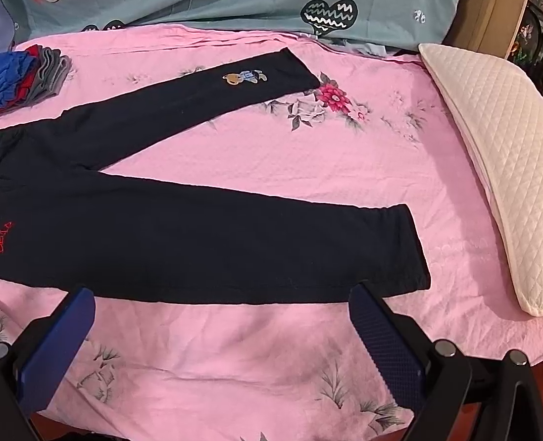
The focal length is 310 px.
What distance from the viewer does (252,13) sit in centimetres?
57.5

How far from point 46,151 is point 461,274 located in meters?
0.633

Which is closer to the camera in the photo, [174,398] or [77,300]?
[77,300]

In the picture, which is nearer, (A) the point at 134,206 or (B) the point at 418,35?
(A) the point at 134,206

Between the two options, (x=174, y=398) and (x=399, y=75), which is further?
(x=399, y=75)

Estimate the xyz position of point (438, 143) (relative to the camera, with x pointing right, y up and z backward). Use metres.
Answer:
(0.341, 0.145, -0.535)

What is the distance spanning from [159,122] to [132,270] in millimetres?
248

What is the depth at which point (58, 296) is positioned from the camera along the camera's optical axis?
265mm

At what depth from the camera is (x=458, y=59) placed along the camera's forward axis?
54.1 cm

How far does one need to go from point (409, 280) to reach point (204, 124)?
0.361 m

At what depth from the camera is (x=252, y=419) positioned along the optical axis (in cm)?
22.5

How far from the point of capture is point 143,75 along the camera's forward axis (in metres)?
0.499

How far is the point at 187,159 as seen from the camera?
0.406m

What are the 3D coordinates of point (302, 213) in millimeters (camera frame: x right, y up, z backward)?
(37, 8, -368)

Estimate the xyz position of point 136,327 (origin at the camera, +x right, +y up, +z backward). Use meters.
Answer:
(-0.128, -0.108, -0.265)

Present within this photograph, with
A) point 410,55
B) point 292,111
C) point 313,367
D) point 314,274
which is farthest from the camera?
point 410,55

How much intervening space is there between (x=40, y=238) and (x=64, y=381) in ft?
0.584

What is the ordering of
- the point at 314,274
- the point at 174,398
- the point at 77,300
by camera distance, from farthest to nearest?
the point at 314,274, the point at 174,398, the point at 77,300

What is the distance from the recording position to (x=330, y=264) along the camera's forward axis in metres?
0.334

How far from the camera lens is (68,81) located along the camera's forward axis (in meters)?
0.475

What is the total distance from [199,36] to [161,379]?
24.95 inches

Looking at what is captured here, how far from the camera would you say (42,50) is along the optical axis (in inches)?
16.10

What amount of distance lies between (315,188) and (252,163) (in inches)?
3.66
